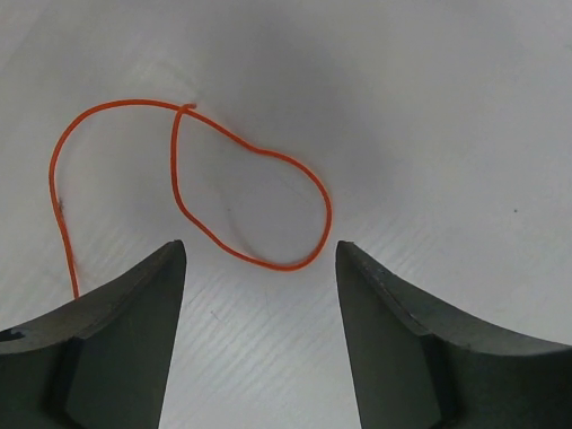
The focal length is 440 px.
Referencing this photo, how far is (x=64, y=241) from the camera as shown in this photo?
0.173 m

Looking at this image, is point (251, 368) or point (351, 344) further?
point (251, 368)

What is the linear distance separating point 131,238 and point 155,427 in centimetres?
8.2

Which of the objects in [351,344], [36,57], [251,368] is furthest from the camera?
[251,368]

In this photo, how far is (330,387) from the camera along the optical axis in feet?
0.636

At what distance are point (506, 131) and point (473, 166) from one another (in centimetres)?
1.8

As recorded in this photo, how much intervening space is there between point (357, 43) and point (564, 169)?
9.8cm

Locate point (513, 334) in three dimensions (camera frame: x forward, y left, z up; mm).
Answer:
(77, -39, -20)

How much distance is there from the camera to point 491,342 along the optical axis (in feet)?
0.228

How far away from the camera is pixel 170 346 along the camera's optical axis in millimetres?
128

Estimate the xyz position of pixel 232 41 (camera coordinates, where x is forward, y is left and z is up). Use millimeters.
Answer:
(162, 20, 64)

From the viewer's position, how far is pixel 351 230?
18.0cm

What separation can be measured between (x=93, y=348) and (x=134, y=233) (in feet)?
0.354

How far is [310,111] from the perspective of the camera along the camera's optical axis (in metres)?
0.169

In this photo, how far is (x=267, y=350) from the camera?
18.8 cm

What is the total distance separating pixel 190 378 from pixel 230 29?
0.468 feet

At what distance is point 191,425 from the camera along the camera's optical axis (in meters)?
0.193

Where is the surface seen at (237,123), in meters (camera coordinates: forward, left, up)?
(0.168, 0.019, 0.035)

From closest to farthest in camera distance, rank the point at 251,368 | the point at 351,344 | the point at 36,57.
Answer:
the point at 351,344
the point at 36,57
the point at 251,368

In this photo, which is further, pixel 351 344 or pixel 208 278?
pixel 208 278

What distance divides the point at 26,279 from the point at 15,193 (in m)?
0.036

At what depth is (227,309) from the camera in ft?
0.602

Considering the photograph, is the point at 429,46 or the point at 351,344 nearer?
the point at 351,344
